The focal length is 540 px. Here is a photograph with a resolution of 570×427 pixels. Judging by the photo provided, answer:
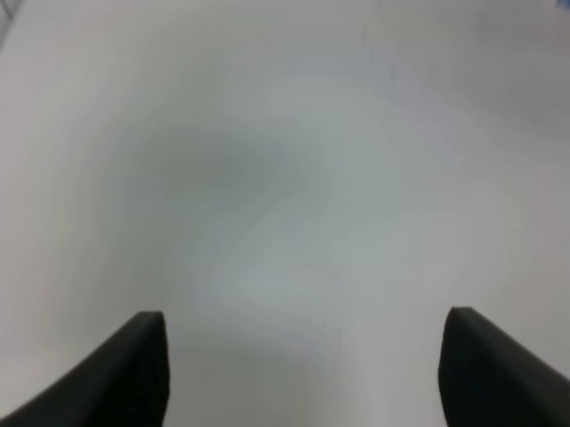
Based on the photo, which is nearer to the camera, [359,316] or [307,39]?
[359,316]

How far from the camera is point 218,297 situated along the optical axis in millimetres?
371

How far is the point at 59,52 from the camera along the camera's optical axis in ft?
1.55

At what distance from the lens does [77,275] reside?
38.0 cm

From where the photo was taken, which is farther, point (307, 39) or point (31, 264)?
point (307, 39)

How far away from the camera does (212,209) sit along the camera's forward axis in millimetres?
402

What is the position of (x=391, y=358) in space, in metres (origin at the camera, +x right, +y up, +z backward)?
(0.069, -0.095, -0.352)

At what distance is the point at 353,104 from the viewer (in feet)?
1.46

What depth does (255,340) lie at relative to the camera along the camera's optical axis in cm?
35.8

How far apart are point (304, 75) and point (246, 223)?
0.15 metres

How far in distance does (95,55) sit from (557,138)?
15.17 inches

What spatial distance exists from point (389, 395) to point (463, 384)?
24.9cm

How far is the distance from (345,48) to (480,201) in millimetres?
176

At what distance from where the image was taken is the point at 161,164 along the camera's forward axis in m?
0.42

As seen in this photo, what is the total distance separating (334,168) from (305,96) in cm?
7.3

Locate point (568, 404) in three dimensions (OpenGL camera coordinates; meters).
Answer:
(0.042, -0.028, -0.080)

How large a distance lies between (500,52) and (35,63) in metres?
0.40

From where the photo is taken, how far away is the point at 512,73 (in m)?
0.46

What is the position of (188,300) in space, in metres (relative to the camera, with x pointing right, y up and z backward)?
(-0.065, -0.061, -0.371)

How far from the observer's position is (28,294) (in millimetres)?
373

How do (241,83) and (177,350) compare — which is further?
(241,83)
